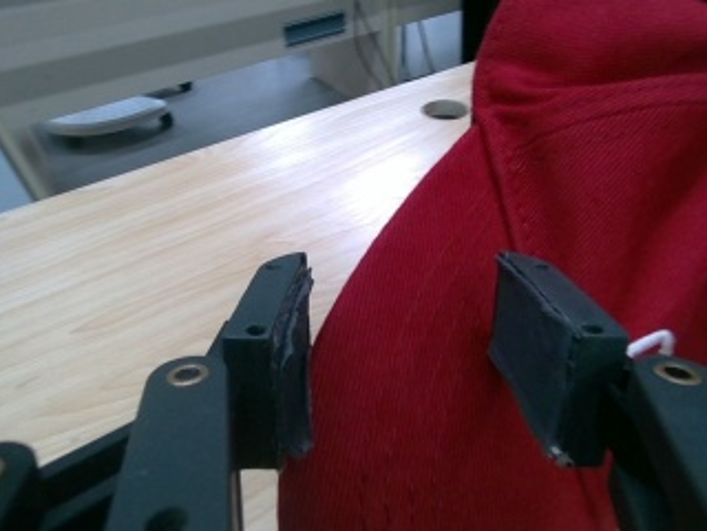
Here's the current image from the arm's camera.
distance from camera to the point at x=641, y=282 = 0.145m
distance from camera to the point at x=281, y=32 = 1.392m
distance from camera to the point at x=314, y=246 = 0.351m
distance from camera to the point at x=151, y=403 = 0.061m
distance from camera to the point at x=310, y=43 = 1.463m
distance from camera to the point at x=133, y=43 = 1.197m
